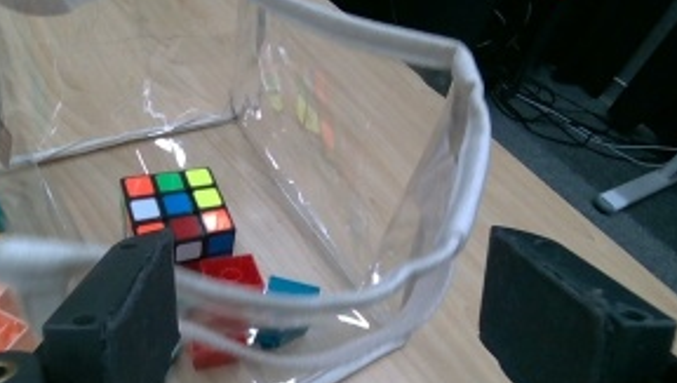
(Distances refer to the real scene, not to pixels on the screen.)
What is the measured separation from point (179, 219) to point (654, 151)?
1996mm

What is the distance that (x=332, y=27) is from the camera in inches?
7.61

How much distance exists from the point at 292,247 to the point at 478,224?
0.167 m

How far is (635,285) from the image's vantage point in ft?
1.443

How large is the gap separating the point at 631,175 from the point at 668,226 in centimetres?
22.6

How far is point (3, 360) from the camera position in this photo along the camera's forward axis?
60 millimetres

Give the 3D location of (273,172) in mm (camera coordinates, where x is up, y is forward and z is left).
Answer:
(15, 414, 53)

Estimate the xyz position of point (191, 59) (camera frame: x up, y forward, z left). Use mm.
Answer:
(127, 491, 143)

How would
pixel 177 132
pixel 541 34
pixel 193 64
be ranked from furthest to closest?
1. pixel 541 34
2. pixel 193 64
3. pixel 177 132

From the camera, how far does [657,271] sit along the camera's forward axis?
58.87 inches

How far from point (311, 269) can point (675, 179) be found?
1.831 metres

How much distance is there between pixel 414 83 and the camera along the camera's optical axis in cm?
57.5

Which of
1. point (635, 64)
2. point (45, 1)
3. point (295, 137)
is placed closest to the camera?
point (45, 1)

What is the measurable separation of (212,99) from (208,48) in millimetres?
83

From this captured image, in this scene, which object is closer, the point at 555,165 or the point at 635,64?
the point at 555,165

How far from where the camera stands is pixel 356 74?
0.557 metres

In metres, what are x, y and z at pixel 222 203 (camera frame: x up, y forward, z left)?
(-0.007, 0.297, 0.069)

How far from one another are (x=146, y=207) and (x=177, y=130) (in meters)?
0.149

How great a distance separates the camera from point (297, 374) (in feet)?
0.969

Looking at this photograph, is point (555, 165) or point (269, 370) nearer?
point (269, 370)

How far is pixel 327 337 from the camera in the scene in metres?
0.321

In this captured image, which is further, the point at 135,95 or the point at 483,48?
the point at 483,48

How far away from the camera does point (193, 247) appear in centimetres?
27.9
